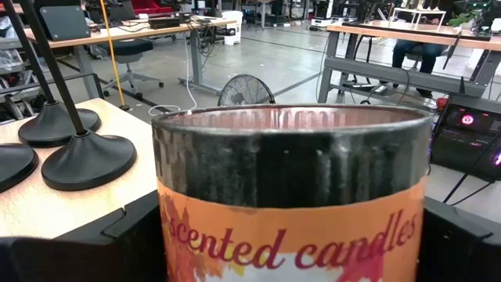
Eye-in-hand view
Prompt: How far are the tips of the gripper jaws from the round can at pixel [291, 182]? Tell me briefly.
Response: Measured at the fingertips, my distance to the round can at pixel [291, 182] is 5.9 centimeters.

